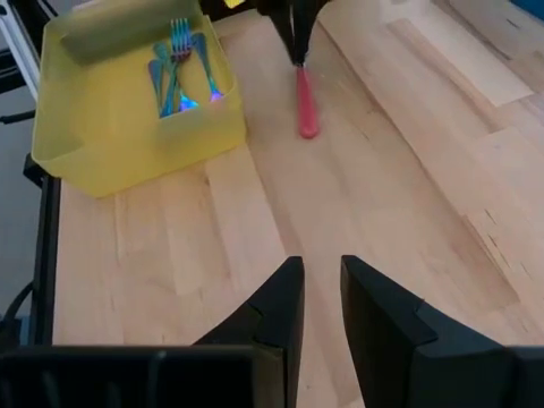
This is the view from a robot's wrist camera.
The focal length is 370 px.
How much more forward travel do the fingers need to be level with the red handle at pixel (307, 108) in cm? 29.5 cm ahead.
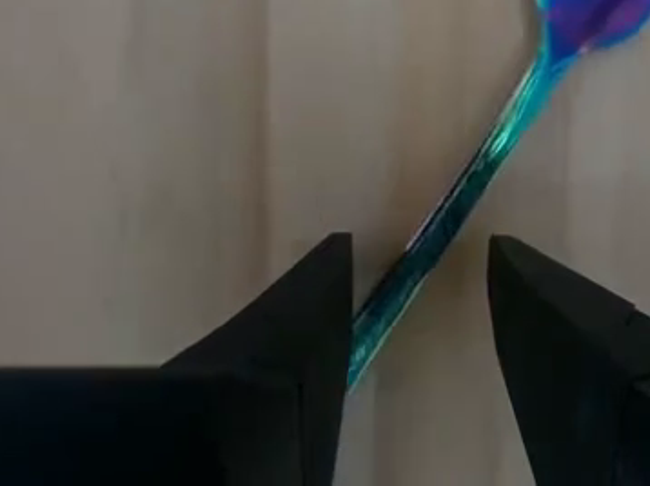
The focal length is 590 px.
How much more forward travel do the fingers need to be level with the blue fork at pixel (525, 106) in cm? 1.1 cm ahead.
